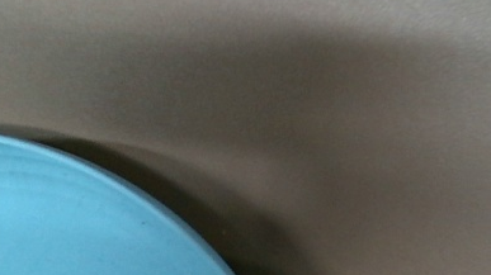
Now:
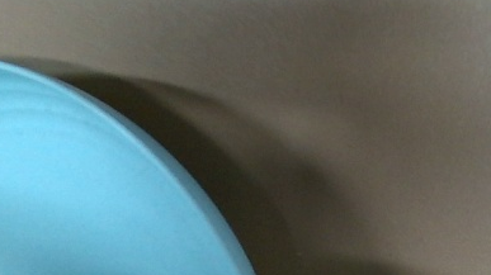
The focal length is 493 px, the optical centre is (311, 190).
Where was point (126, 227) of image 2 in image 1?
[30, 213]
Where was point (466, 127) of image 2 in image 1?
[390, 82]
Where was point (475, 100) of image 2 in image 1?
[397, 52]
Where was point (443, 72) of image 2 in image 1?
[362, 24]
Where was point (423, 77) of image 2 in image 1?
[342, 30]
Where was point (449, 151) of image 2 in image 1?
[375, 109]
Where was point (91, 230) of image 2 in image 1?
out of view
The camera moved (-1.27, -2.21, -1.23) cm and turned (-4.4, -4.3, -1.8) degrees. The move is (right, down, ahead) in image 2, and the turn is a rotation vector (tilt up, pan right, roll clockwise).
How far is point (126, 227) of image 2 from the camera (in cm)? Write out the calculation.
Same point in image 1: (30, 213)
Lens distortion: small
Corrected for the turn = (30, 213) rotated by (4.4, 4.3, 1.8) degrees = (77, 167)
Shift in y = 167 − 227 = -60 px
Pixels from centre = 167 − 190 = -23 px
Depth = (focal length × move down − pixels from centre × move ahead) ÷ shift = (493 × (-2.21) − (-23) × (-1.23)) ÷ (-60) = (-1089.53 − 28.29) ÷ (-60) = -1117.82 ÷ (-60) = 18.6 cm
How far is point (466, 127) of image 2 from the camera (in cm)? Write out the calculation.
Same point in image 1: (390, 82)
Lens distortion: small
Corrected for the turn = (390, 82) rotated by (4.4, 4.3, 1.8) degrees = (435, 43)
Shift in y = 43 − 127 = -84 px
Pixels from centre = 43 − 190 = -147 px
Depth = (focal length × move down − pixels from centre × move ahead) ÷ shift = (493 × (-2.21) − (-147) × (-1.23)) ÷ (-84) = (-1089.53 − 180.81) ÷ (-84) = -1270.34 ÷ (-84) = 15.1 cm
